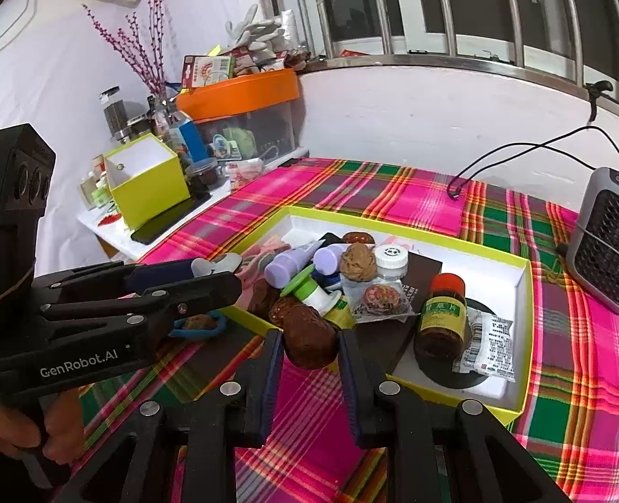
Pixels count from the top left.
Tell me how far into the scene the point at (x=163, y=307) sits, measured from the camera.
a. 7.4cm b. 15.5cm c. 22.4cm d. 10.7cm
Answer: d
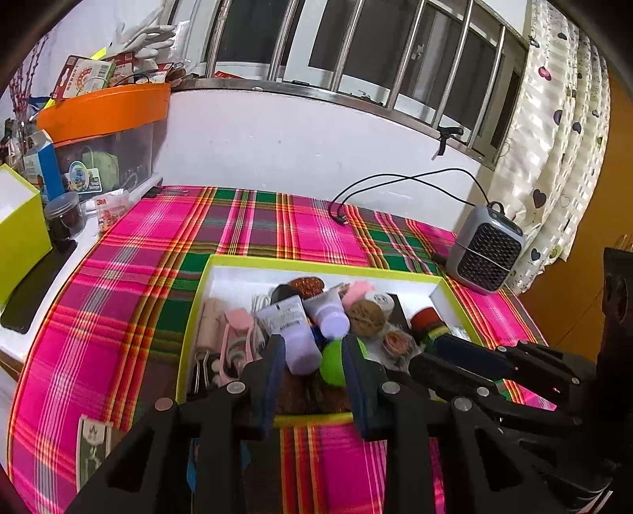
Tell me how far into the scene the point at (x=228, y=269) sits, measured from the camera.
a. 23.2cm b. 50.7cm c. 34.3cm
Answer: a
